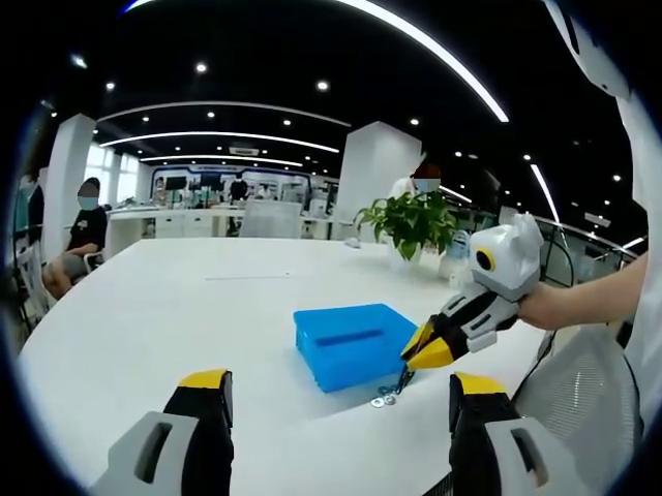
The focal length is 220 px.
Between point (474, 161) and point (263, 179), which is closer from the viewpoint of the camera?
point (474, 161)

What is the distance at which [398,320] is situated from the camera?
347 millimetres

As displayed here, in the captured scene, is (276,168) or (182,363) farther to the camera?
(276,168)

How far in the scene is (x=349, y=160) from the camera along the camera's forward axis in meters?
3.554

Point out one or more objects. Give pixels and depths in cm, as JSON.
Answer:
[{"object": "blue container", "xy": [351, 342], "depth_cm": 33.8}, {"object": "potted plant", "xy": [414, 221], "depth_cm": 68.6}, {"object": "white table", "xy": [156, 311], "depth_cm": 29.8}]

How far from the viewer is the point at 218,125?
3182 millimetres

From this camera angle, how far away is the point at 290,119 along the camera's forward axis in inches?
133.58

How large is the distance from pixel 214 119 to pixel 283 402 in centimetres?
486.2

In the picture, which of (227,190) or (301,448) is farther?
(227,190)

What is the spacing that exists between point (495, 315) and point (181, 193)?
19.191ft

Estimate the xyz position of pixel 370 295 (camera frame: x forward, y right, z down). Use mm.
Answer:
(566, 74, 69)

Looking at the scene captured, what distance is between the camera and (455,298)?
23.8 cm

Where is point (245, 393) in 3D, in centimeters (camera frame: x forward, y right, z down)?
(20.6, -11.2, 14.5)

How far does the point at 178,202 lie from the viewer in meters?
3.982

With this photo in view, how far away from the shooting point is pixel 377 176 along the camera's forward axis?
3.041m

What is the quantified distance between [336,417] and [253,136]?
4985mm

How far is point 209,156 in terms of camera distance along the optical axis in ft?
13.259

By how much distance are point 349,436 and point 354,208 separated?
133.73 inches
